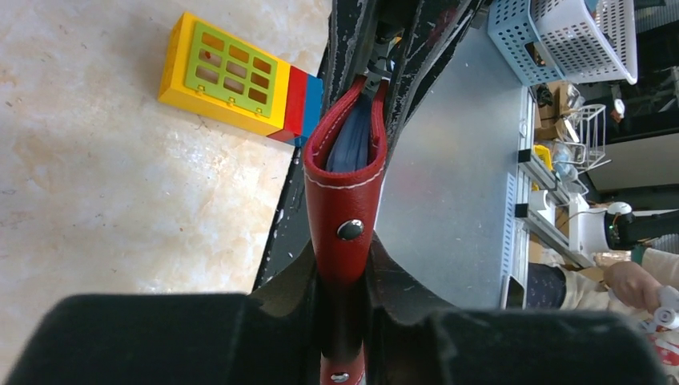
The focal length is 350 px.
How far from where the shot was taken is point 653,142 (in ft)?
10.333

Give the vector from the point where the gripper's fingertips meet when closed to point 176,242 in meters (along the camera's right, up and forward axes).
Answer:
(-0.131, -0.020, 0.119)

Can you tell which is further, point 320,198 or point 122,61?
point 122,61

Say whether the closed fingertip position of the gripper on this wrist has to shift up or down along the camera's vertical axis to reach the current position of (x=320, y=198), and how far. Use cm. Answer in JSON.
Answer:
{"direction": "up", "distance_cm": 1.8}

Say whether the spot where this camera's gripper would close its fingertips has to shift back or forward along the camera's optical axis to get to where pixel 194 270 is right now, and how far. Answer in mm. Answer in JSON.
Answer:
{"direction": "forward", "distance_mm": 126}

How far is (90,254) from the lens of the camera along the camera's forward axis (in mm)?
230

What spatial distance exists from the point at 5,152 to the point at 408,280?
255mm

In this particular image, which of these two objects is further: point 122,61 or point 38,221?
point 122,61

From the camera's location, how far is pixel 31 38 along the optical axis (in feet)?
0.724

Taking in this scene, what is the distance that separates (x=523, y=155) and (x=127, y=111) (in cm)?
72.4

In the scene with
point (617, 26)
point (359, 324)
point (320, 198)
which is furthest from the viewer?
point (617, 26)

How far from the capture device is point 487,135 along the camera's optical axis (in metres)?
0.647

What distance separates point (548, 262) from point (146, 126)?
0.847 m

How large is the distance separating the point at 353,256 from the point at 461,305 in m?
0.052

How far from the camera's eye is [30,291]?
20.8 centimetres

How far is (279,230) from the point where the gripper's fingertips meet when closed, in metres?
0.192

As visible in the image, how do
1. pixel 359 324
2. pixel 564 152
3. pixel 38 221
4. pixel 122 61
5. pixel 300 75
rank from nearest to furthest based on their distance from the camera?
pixel 359 324 → pixel 38 221 → pixel 122 61 → pixel 300 75 → pixel 564 152

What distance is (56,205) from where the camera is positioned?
0.221 metres

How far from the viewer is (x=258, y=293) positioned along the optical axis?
3.28 inches

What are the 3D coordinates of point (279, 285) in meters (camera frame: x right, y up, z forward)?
(-0.017, -0.023, 0.087)

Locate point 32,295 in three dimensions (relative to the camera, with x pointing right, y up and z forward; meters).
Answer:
(-0.191, -0.063, 0.209)

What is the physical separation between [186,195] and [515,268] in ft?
2.035

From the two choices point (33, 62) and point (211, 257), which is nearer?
point (33, 62)

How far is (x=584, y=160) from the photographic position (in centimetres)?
311.1

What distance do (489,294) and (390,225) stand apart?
0.922 ft

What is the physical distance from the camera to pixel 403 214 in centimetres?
45.3

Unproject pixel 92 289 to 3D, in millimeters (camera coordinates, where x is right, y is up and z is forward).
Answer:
(-169, -65, 229)
